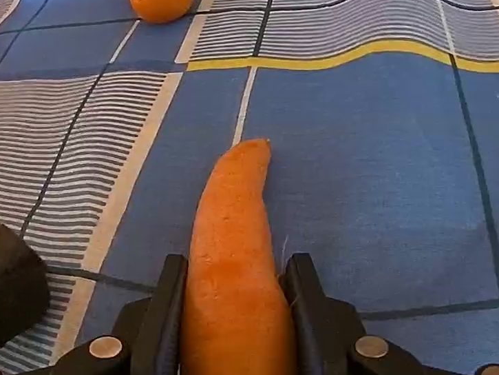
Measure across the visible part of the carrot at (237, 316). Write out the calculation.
True size ≈ 2.5 cm
Edges: (181, 320), (291, 313)
Size in pixels = √((291 − 181)² + (320 − 313)²) = 110 px
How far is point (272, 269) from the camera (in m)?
0.105
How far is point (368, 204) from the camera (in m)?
0.131
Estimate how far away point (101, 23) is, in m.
0.239
